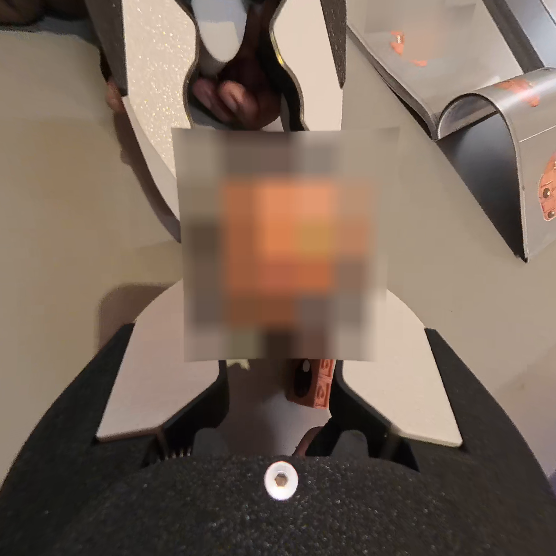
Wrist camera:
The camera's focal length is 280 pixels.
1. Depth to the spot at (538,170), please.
approx. 22.6cm
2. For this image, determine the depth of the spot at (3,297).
approx. 14.2cm
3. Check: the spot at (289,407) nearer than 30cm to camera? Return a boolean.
true
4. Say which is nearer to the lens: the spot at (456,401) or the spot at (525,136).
the spot at (456,401)
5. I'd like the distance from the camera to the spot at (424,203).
approx. 23.3cm
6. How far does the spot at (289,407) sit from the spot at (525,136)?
approx. 26.5cm
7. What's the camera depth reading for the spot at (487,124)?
approx. 28.8cm
